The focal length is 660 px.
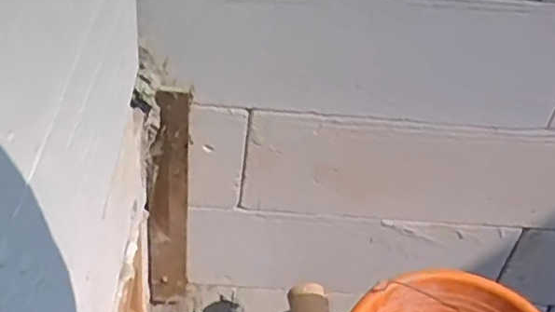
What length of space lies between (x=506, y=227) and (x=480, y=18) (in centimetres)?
39.5

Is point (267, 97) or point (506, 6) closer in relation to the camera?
point (506, 6)

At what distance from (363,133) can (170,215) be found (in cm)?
33.8

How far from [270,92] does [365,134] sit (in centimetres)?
15.5

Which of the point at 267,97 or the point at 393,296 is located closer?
the point at 393,296

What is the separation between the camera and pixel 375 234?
1.114m

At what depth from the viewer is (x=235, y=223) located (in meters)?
1.087

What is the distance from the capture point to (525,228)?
1.132 meters

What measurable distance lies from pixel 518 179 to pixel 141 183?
1.940 feet

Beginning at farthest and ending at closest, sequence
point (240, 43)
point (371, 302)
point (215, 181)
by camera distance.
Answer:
point (215, 181)
point (240, 43)
point (371, 302)

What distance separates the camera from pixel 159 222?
1065 mm

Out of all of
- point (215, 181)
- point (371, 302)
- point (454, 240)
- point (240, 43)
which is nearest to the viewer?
point (371, 302)

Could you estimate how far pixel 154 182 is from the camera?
39.00 inches

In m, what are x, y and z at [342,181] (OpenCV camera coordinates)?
(0.104, 0.040, 1.048)

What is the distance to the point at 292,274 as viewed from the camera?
3.870ft

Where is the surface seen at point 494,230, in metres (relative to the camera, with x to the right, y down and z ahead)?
(0.372, 0.128, 1.132)

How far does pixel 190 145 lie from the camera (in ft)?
3.161

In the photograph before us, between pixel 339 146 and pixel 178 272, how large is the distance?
0.382 metres

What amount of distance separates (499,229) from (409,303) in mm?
383

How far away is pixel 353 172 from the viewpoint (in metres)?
1.036

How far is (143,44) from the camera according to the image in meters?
0.853

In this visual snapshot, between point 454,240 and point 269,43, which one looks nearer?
point 269,43

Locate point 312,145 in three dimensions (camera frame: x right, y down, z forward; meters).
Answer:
(0.054, -0.015, 0.995)
